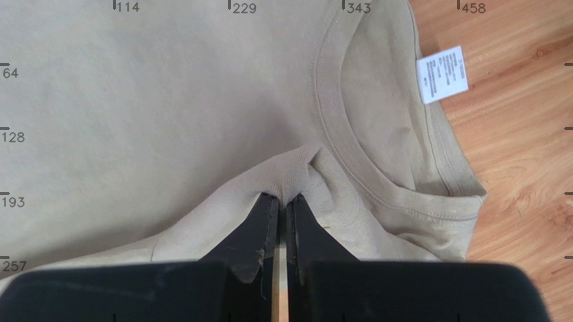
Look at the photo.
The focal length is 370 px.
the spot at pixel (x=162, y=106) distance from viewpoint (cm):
25.8
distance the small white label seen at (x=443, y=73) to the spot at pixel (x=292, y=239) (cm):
20.7
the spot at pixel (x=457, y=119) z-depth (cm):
27.5
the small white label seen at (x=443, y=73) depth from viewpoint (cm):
25.3
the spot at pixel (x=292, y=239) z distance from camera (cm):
9.7
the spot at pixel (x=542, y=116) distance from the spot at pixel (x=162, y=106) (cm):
28.6
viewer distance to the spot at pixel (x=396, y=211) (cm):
27.5
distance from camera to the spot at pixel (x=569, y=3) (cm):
26.0
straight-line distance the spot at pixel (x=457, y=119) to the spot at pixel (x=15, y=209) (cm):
33.8
